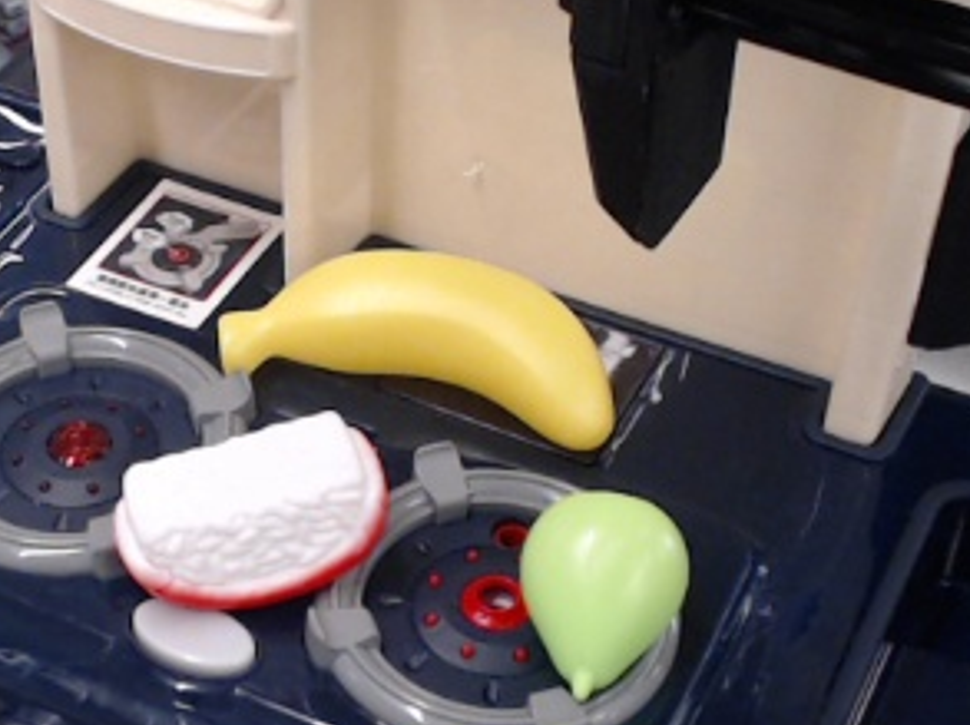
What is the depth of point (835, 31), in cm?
29.0
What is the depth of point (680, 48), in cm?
30.8
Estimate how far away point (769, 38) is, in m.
0.297
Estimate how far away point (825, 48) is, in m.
0.292
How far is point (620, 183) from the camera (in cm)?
32.1
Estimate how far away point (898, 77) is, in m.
0.289
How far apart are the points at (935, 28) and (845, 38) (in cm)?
1.3
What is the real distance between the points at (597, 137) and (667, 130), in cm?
1.1
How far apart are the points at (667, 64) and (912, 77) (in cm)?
3.7
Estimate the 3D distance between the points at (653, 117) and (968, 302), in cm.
5.5
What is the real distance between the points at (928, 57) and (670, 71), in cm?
4.1
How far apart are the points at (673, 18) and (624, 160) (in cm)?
2.8
